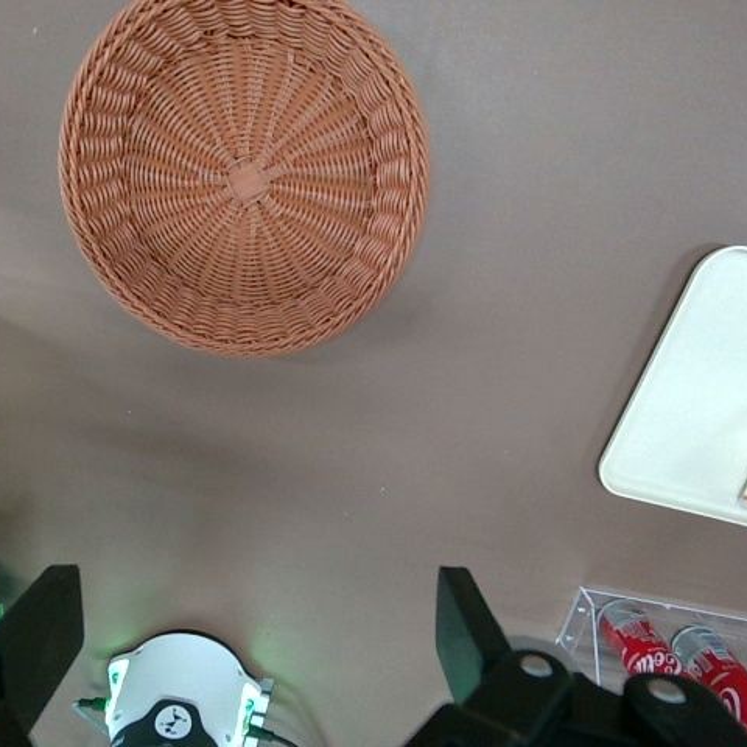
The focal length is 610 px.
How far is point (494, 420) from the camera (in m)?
0.61
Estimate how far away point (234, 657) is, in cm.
71.5
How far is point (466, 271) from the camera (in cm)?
55.3
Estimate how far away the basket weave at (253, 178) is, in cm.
48.2
